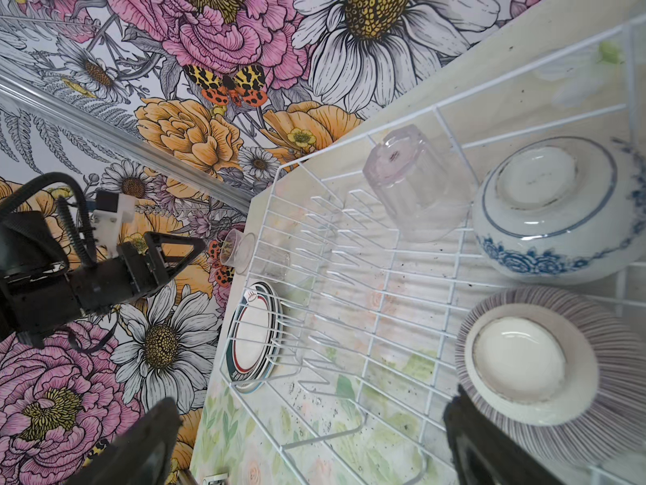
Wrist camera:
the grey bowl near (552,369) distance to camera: 15.7 cm
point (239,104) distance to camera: 56.4 cm
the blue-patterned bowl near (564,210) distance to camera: 18.7 cm
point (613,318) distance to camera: 17.0 cm
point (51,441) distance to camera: 51.8 cm
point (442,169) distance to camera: 26.7 cm
